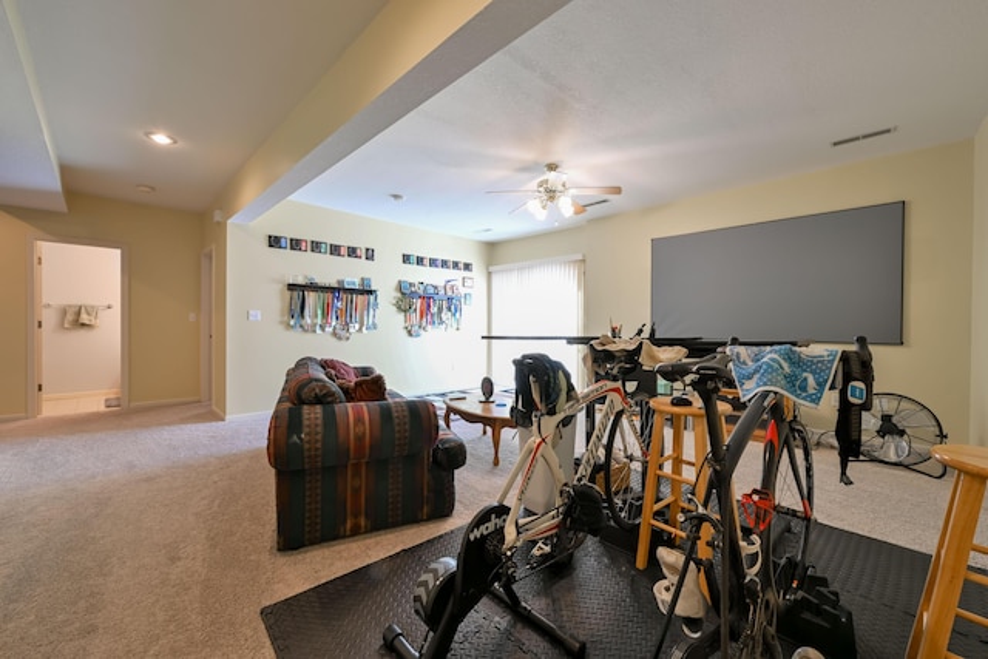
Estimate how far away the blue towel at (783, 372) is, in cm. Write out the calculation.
Opposite edges: (726, 354), (839, 361)
Real size ≈ 38.8 cm
Apparent size = √((839 − 726)² + (361 − 354)²) = 113 px
Focal length ≈ 390 px
Depth = focal length × real size / apparent size = 390 × 38.8 / 113 = 133.9 cm
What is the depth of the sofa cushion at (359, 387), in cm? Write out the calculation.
Opposite edges: (342, 392), (386, 385)
Real size ≈ 27.4 cm
Apparent size = √((386 − 342)² + (392 − 385)²) = 45 px
Depth = focal length × real size / apparent size = 390 × 27.4 / 45 = 237.5 cm
